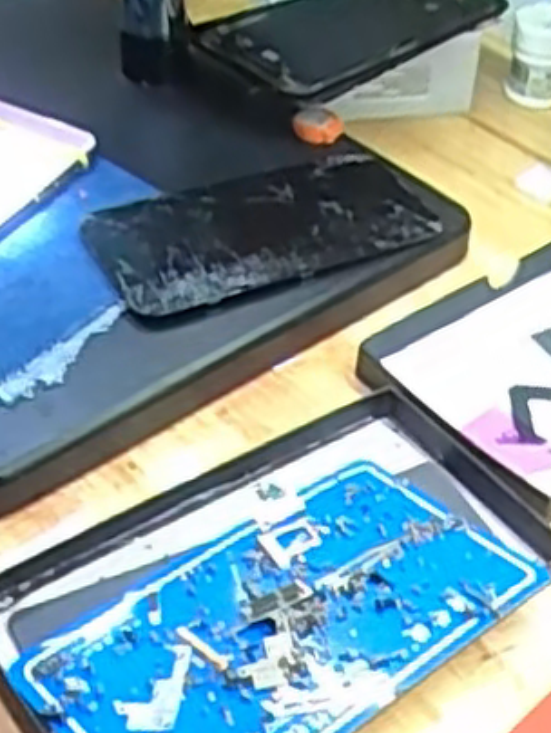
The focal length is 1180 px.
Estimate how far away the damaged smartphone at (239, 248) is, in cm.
49.8
